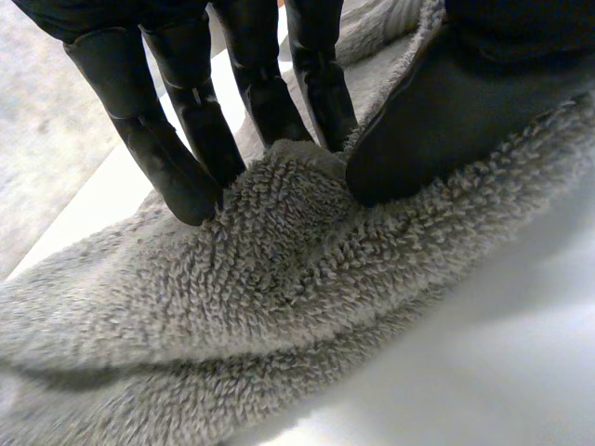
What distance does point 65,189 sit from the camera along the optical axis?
623 mm

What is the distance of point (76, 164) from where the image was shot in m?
0.65

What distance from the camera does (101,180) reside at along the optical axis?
587mm

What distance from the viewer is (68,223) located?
1.717 ft

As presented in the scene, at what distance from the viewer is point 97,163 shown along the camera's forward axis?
0.69m
